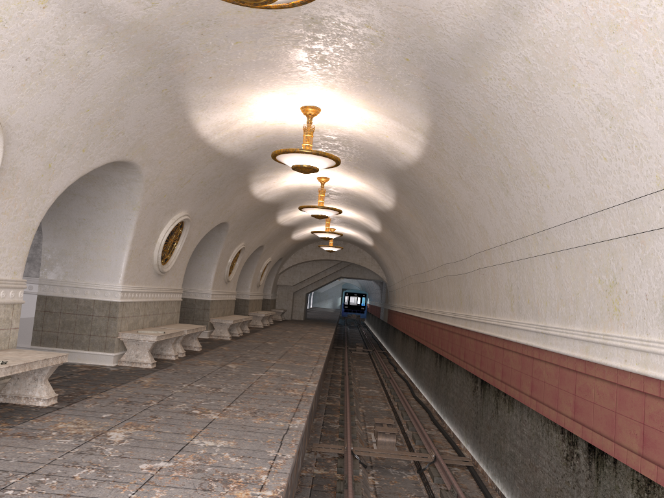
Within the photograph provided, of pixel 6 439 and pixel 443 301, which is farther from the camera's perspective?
pixel 443 301

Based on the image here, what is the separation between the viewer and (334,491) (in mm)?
6992

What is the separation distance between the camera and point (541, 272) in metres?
6.17

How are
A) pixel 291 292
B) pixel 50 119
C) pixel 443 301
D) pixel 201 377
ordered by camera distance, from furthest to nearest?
pixel 291 292
pixel 443 301
pixel 201 377
pixel 50 119

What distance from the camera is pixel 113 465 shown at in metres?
4.11

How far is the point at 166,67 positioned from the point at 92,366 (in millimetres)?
4770

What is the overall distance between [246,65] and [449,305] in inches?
272

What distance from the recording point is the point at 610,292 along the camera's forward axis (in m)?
4.60

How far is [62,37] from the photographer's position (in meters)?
4.80

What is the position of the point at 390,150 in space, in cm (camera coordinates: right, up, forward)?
(94, 159, 923)

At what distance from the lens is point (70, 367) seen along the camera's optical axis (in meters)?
8.21

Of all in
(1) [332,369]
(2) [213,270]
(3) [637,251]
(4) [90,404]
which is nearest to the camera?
(3) [637,251]

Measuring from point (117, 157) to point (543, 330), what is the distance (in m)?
5.37

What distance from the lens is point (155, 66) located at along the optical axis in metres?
6.01

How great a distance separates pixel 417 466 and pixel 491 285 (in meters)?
2.98

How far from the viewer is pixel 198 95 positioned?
7.10m

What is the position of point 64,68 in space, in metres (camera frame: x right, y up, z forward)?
(-2.39, 1.61, 5.13)

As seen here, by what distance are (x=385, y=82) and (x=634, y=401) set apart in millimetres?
4260

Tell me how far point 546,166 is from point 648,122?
1.67 m

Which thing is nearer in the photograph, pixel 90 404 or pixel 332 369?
pixel 90 404

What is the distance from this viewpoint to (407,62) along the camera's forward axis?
5.91 meters

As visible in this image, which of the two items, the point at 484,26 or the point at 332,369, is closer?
the point at 484,26

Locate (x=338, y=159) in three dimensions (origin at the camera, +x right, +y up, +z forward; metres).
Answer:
(0.09, 1.26, 8.07)
